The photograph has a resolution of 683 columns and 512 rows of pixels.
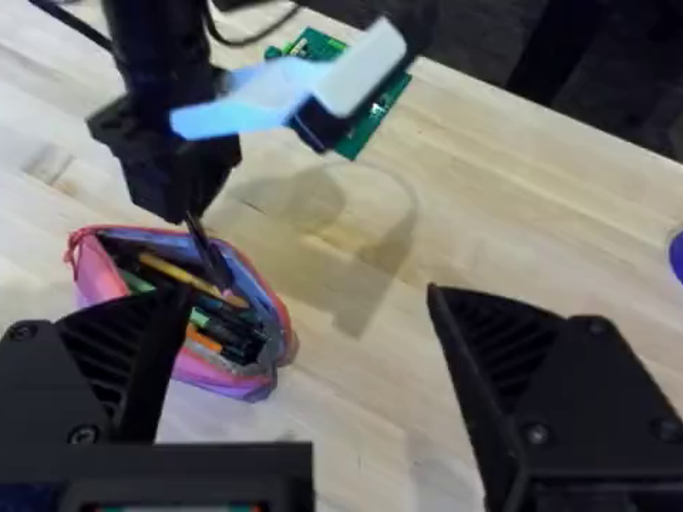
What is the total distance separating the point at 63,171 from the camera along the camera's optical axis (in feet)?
1.868

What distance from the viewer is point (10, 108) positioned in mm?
598

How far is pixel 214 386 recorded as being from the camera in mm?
449

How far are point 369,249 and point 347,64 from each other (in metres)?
0.317

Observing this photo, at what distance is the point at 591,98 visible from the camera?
1.909 meters

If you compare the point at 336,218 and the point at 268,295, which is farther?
the point at 336,218

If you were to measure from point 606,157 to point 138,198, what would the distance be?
0.559 m

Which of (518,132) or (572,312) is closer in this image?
(572,312)

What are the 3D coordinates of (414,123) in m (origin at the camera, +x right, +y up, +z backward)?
(0.090, 0.166, -0.652)

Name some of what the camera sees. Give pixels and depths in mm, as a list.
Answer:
- bag (236, 373): 434 mm

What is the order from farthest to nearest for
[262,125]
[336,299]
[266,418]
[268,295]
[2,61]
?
[2,61], [336,299], [266,418], [268,295], [262,125]

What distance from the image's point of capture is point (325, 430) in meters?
0.484

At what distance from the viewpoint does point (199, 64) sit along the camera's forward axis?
0.311 metres

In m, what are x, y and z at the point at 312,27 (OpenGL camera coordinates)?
(-0.040, 0.313, -0.706)

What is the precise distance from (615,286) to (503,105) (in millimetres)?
260

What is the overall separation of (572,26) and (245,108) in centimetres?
142.0

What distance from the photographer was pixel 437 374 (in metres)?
0.518

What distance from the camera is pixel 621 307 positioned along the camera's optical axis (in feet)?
1.870
